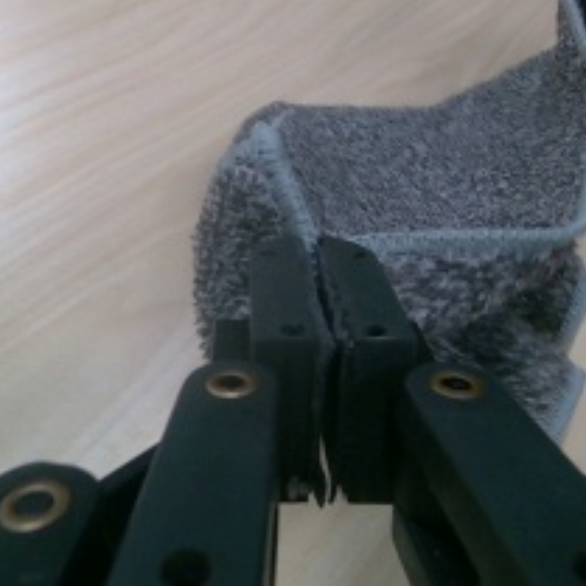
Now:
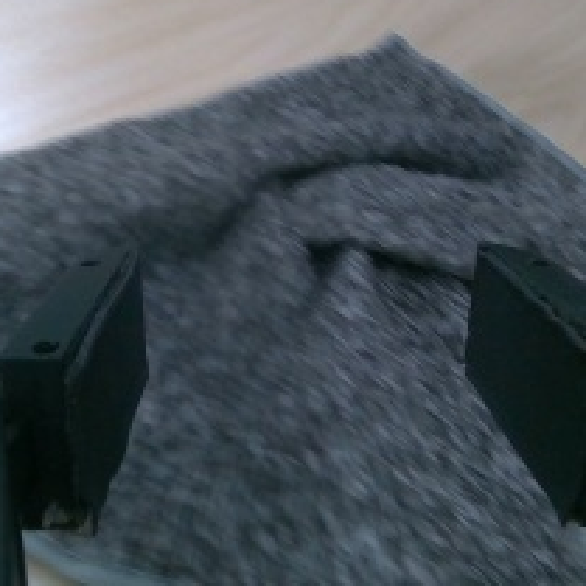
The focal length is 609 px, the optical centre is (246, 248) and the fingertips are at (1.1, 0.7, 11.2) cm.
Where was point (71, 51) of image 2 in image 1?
[2, 44]
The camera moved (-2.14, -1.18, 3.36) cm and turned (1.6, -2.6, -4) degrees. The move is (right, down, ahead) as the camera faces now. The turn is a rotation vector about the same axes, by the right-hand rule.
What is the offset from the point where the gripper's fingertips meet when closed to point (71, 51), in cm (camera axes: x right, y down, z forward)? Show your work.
Match in image 1: (2, 44)
Lens distortion: small
Without the rotation = (2, 44) rotated by (-1.6, 2.6, 4) degrees = (49, 51)
Disparity in x = 49 - 71 = -22 px
Pixels from centre = 49 - 246 = -197 px
Depth = (focal length * move right - pixels from centre * move ahead) / disparity = (609 * (-2.14) - (-197) * 3.36) / (-22) = (-1303.26 - (-661.92)) / (-22) = -641.34 / (-22) = 29.2 cm
Right of the camera = (x - centre x) * depth / focal length = (71 - 246) * 29.2 / 609 = -8.4 cm
Down from the camera = (y - centre y) * depth / focal length = (51 - 248) * 29.2 / 609 = -9.4 cm
From the fingertips = (right, down, depth) - fingertips = (-8.4, -9.4, 29.2) - (1.1, 0.7, 11.2) = (-9.5, -10.1, 18.0) cm
If I closed now, would that point be between the fingertips? no
